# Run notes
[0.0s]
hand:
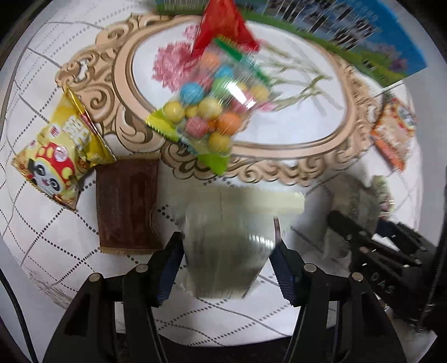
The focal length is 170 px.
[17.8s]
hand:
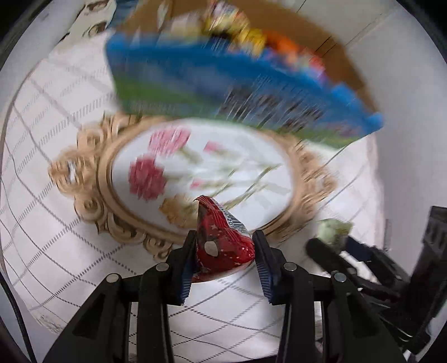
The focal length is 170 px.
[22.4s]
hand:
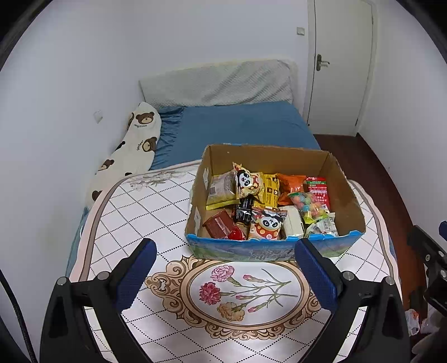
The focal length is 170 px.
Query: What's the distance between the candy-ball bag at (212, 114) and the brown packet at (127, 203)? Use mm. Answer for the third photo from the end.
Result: 95 millimeters
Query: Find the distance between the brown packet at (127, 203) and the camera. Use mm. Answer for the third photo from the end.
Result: 121 millimeters
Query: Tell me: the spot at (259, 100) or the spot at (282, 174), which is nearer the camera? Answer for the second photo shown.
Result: The spot at (259, 100)
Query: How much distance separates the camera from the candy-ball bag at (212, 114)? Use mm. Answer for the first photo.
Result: 119 millimeters
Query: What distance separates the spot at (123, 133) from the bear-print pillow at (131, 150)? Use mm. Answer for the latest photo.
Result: 281 millimeters
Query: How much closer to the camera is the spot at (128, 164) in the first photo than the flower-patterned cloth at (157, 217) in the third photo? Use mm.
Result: 263 millimeters
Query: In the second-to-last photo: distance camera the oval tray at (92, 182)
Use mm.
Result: 152 millimeters
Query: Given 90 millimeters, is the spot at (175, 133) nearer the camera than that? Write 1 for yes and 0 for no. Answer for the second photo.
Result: 0
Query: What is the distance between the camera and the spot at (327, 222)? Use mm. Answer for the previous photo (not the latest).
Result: 178 millimeters
